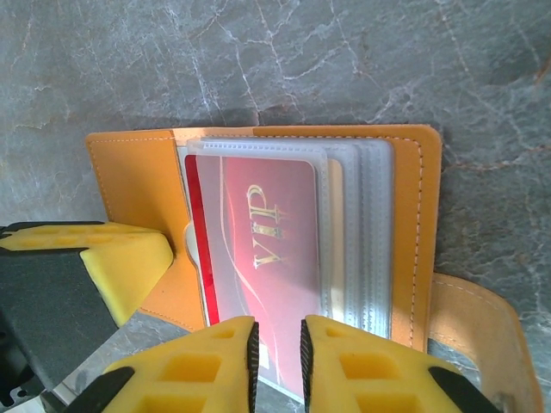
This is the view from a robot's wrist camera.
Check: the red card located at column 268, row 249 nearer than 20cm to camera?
yep
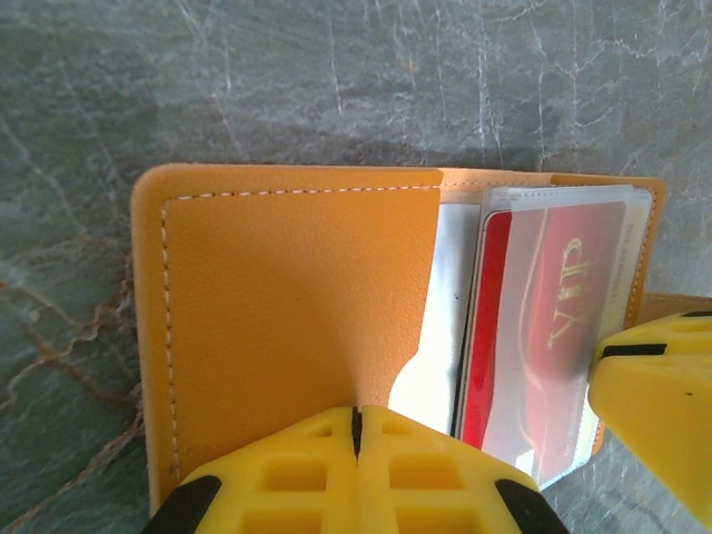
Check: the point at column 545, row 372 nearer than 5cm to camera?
nope
